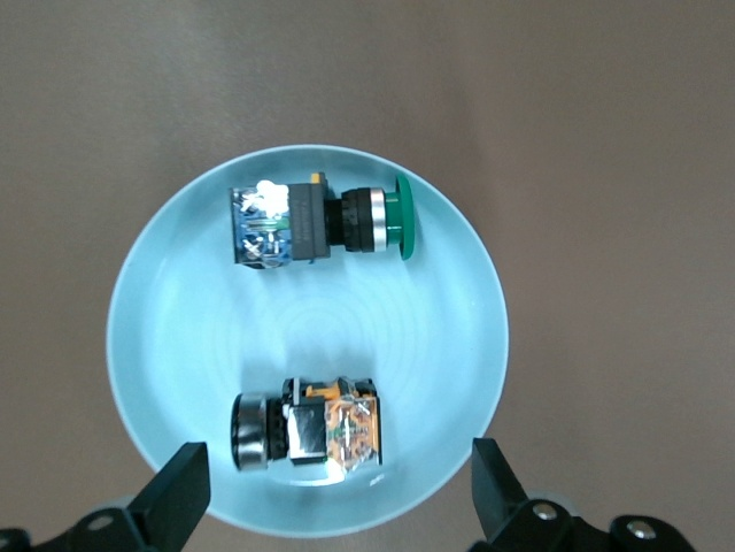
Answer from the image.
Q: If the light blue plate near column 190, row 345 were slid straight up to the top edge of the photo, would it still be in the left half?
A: yes
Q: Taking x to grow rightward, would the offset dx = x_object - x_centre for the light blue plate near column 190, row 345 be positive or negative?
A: negative
